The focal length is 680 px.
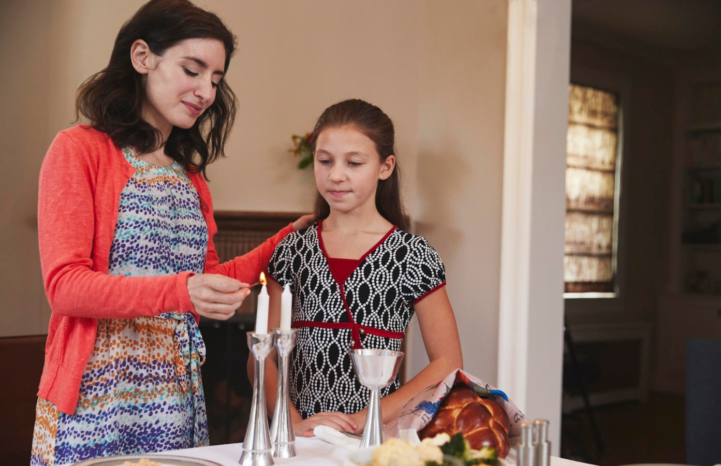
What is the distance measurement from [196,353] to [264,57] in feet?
6.67

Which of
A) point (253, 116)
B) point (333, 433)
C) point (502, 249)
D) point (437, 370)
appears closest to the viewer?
point (333, 433)

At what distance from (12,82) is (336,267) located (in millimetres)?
1863

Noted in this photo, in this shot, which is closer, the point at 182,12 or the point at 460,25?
the point at 182,12

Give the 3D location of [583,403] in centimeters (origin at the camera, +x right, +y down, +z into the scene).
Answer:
(182, 138, 556)

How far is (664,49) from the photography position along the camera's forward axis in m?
6.19

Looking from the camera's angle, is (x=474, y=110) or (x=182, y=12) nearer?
(x=182, y=12)

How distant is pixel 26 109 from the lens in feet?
8.89

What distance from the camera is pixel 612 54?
611cm

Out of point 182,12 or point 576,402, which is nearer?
point 182,12

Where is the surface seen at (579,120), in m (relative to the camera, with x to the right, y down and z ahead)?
(1.86, -0.95, 5.78)

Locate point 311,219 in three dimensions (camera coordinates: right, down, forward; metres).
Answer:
(-0.13, -0.03, 1.74)

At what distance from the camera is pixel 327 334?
1526 mm

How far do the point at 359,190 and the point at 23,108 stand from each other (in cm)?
182

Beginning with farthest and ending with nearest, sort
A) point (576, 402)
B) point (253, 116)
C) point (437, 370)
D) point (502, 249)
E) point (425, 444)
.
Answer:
1. point (576, 402)
2. point (253, 116)
3. point (502, 249)
4. point (437, 370)
5. point (425, 444)

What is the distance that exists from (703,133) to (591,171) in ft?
4.68

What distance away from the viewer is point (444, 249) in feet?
9.26

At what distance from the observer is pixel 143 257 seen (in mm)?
1284

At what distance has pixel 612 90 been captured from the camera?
610cm

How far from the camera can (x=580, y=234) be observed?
586cm

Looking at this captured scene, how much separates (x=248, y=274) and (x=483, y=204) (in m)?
1.24

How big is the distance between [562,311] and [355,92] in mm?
1422

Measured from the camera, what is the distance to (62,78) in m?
2.73
